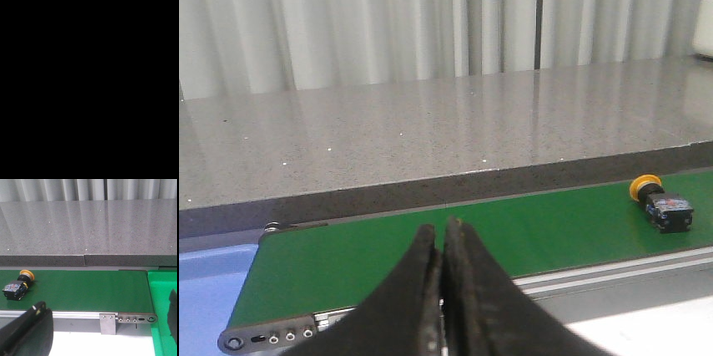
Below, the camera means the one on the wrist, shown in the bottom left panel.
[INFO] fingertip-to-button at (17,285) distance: 370 millimeters
